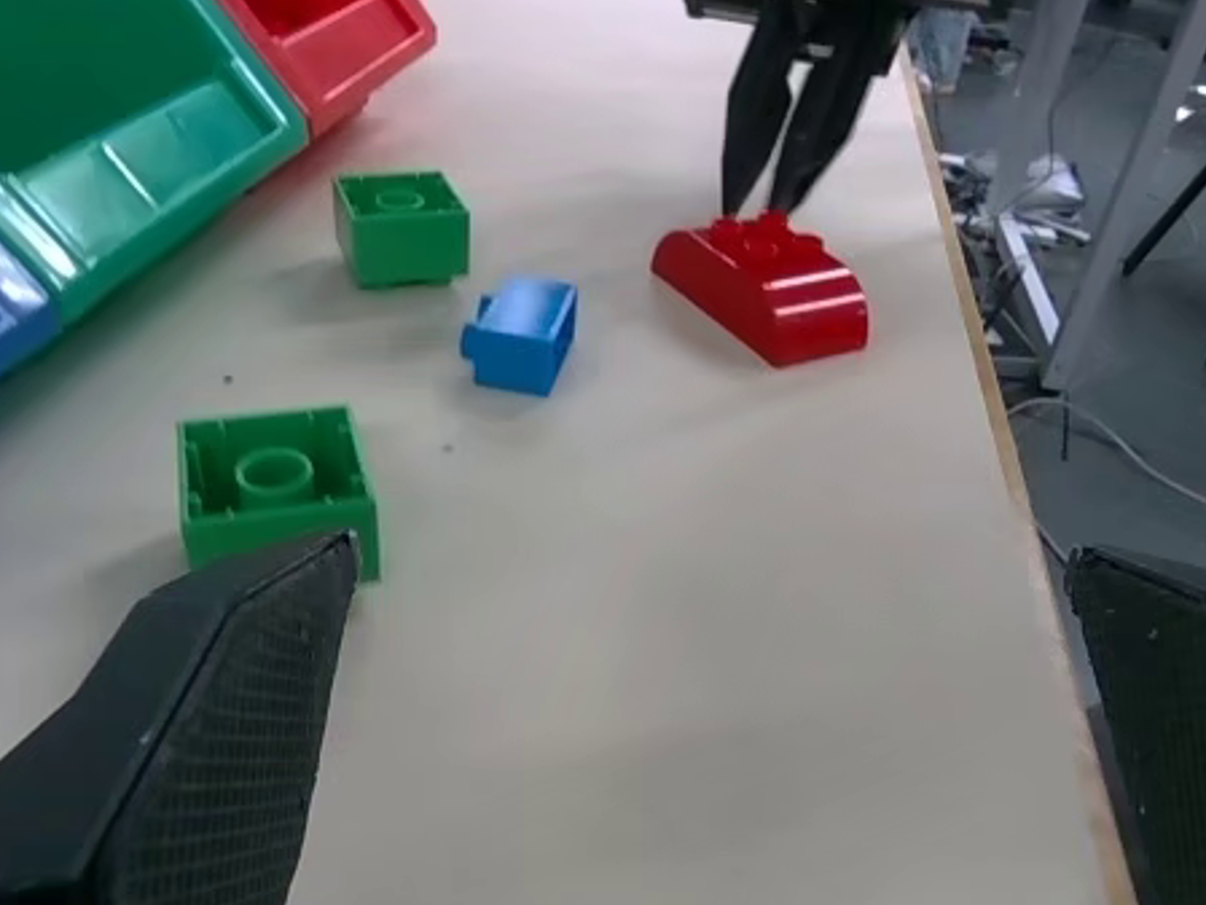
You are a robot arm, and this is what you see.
Length of the red block located at 764,277, in meters? -> approx. 0.057 m
Along the viewing direction, how far away is the red block located at 764,277, in meters? -> approx. 0.287 m
In three-dimensional space, how far apart are the red block located at 764,277 and the small blue block located at 519,337, in meters? -> approx. 0.074 m
Which one is farther, camera-wise: the green block located at 261,479 or the small blue block located at 519,337? -> the small blue block
